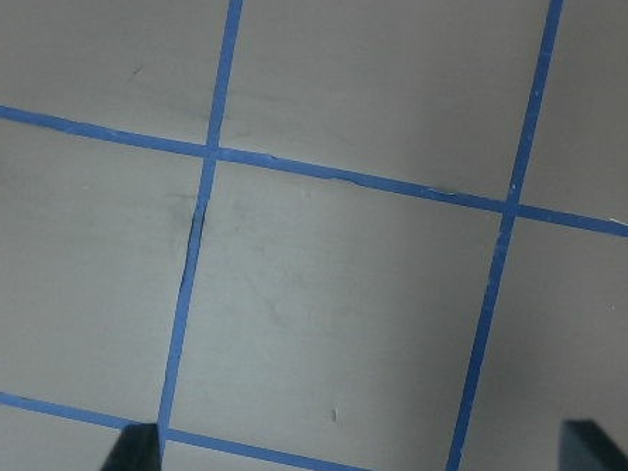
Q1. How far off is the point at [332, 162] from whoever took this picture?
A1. 51.2 centimeters from the camera.

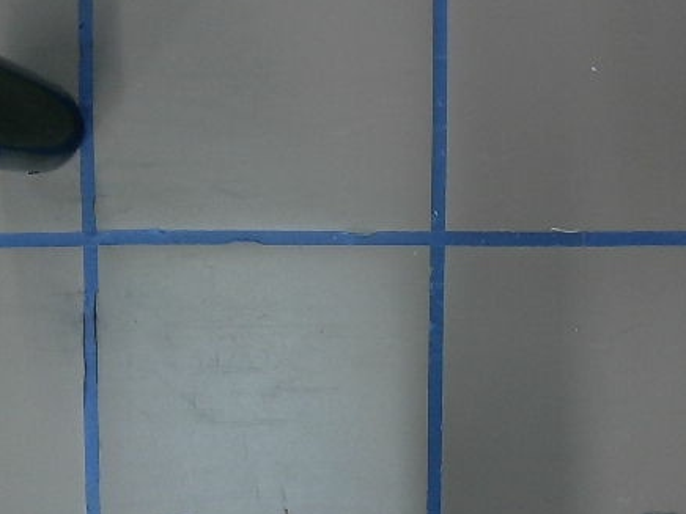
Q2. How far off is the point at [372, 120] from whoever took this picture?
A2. 49.2 centimeters from the camera.

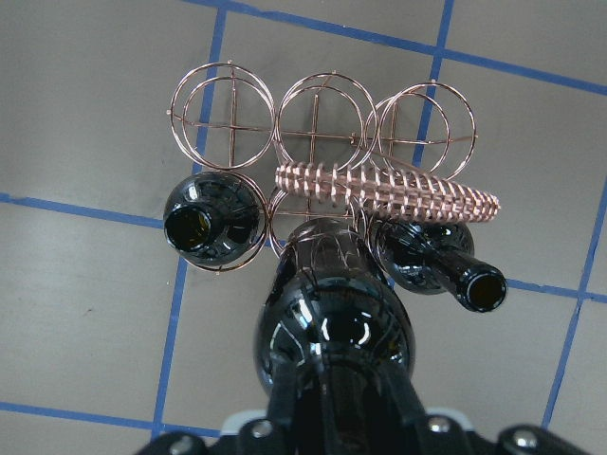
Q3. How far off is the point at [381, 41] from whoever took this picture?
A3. 47.0 centimeters from the camera.

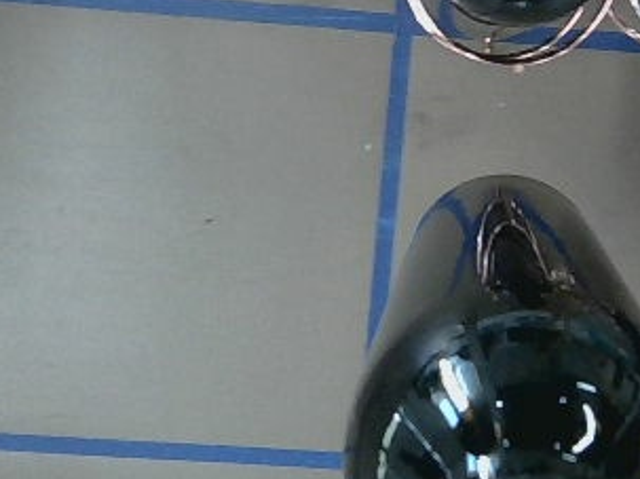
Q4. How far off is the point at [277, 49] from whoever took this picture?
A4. 49.9 centimeters from the camera.

